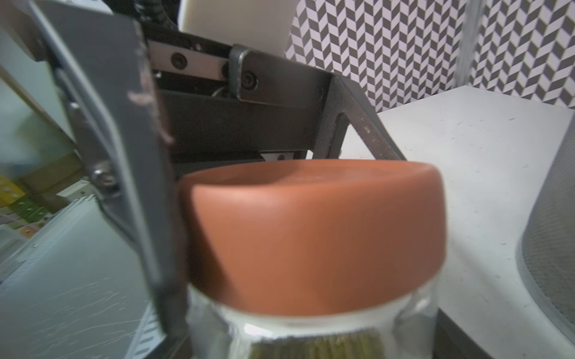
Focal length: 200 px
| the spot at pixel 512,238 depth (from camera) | 23.4 cm |
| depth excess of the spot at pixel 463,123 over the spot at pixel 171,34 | 38.5 cm |
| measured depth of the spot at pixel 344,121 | 11.5 cm |
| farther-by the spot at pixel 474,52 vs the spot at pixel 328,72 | 45.8 cm |
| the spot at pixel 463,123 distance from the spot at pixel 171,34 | 58.7 cm |
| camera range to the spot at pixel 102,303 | 31.0 cm |
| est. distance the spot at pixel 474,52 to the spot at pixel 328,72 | 73.2 cm |
